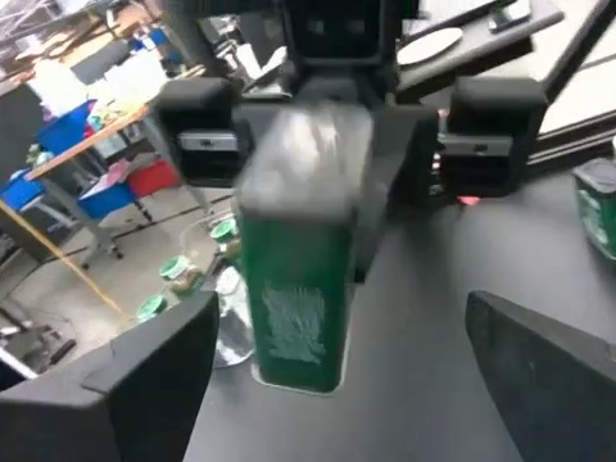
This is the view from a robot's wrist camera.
> Please tell me the depth of point (424, 422) as seen from the camera.
(A) 0.38 metres (B) 0.19 metres
(A)
> Has point (605, 365) got more than 0.1 metres of space between it and the camera?
(A) Yes (B) No
(B)
> So how far away from us is point (157, 262) in this picture?
(A) 2.30 metres (B) 3.28 metres
(B)
> What's the distance between point (157, 262) and point (98, 161)?
(A) 0.81 metres (B) 1.19 metres
(B)
> Tell me how far into the scene point (112, 114) sits, measured from the camera.
(A) 2.81 metres (B) 1.90 metres
(A)
> how far away is point (16, 19) from point (424, 422)
(A) 11.20 metres (B) 5.32 metres (C) 23.59 metres
(B)
